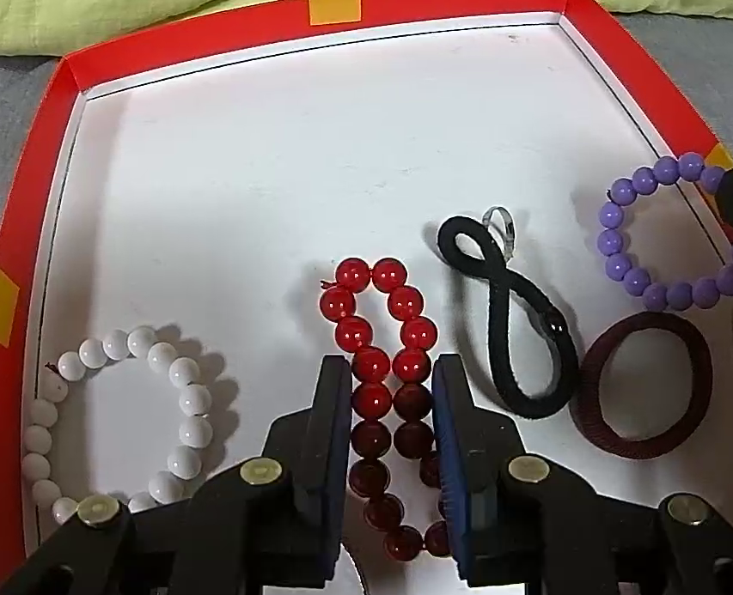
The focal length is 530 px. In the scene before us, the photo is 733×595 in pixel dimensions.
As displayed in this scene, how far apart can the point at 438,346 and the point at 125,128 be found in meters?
0.167

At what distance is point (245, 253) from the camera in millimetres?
177

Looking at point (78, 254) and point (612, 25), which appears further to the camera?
point (612, 25)

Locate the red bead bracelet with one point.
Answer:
[392, 393]

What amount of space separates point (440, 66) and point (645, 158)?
0.103 m

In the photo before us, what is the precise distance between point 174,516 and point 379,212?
13.0 cm

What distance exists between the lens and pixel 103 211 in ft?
0.619

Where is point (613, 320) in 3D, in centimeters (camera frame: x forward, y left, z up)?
(16.0, -8.1, -0.9)

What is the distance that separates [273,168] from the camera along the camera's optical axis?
0.196m

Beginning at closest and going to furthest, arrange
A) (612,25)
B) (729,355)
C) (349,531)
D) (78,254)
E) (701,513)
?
1. (701,513)
2. (349,531)
3. (729,355)
4. (78,254)
5. (612,25)

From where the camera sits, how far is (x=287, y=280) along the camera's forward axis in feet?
0.562

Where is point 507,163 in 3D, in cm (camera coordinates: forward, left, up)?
(19.5, -5.5, 5.1)

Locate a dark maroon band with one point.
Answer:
(647, 389)

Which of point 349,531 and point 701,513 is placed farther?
point 349,531

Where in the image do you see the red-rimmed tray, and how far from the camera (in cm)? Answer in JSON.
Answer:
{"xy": [28, 179], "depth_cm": 17.3}

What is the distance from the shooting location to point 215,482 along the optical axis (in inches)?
3.17

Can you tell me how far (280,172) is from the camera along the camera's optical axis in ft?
0.640

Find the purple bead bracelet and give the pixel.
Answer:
(668, 231)

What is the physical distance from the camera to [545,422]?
14.6 centimetres

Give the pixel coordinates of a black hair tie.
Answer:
(510, 317)

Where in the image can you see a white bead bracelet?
(126, 419)

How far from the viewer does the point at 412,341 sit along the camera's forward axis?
0.130 metres
